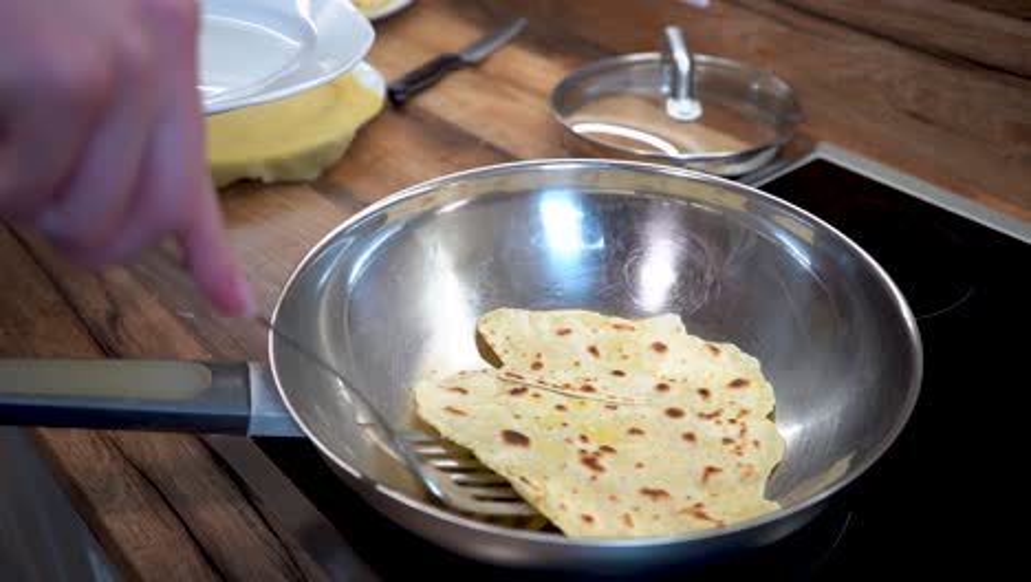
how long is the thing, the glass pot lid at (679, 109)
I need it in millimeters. 159 millimeters
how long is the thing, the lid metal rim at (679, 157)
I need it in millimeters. 155 millimeters
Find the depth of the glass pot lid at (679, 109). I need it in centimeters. 111.9 centimeters
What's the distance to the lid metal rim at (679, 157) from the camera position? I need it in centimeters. 102.3 centimeters
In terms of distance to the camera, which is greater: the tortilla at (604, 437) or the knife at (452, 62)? the knife
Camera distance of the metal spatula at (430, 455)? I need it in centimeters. 81.2 centimeters
